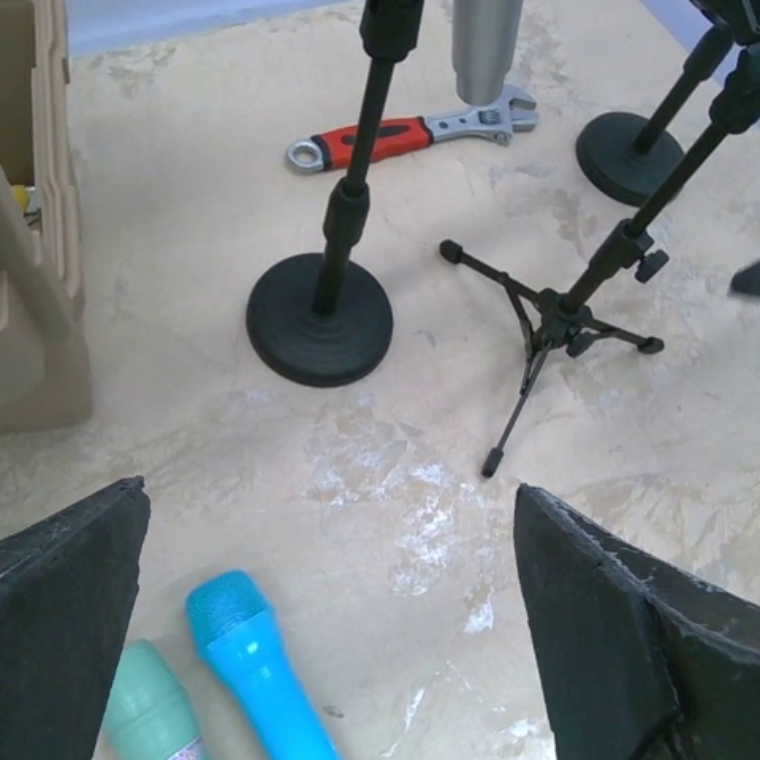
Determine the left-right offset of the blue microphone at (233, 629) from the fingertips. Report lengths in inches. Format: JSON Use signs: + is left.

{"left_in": 2.6}

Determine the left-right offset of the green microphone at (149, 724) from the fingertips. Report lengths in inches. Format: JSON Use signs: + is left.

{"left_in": 4.1}

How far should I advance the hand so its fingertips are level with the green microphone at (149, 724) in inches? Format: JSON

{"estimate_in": 0.8}

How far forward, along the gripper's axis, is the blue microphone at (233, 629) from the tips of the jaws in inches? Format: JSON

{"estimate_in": 2.6}

